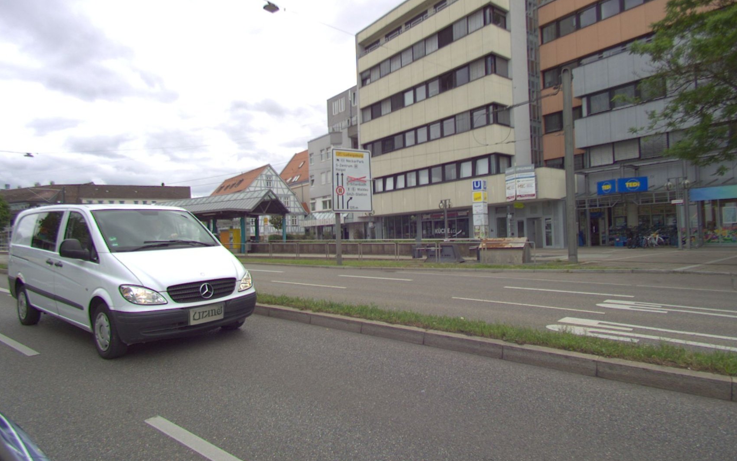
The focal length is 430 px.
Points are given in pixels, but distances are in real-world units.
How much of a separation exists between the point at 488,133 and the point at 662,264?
19135mm

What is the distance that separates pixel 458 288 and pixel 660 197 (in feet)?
76.8

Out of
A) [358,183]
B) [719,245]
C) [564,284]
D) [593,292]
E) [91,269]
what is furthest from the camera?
[719,245]

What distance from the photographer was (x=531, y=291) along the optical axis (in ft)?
35.6

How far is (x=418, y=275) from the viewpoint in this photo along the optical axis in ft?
54.4

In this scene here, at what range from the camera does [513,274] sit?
16187 millimetres

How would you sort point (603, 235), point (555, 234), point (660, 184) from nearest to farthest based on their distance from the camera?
point (660, 184) < point (555, 234) < point (603, 235)

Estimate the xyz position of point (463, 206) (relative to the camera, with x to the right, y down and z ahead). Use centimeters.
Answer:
(780, -187, 3569)

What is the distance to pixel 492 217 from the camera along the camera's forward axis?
1424 inches

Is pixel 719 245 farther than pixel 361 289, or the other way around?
pixel 719 245

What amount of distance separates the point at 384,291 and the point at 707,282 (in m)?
9.56

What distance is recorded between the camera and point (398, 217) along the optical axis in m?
45.5

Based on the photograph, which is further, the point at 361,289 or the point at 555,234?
the point at 555,234

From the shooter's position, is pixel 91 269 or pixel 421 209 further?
pixel 421 209

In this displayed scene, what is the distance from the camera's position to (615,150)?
102ft

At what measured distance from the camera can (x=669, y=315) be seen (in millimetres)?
7525

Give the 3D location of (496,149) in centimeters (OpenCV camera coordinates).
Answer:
(979, -599, 3325)

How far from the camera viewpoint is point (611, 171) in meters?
30.6

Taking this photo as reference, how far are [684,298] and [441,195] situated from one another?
92.1 feet

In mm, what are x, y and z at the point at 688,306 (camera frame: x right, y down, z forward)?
(6294, 1451, 8671)

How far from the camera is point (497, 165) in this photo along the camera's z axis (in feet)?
113

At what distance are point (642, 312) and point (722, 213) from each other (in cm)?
2457

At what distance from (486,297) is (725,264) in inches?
489
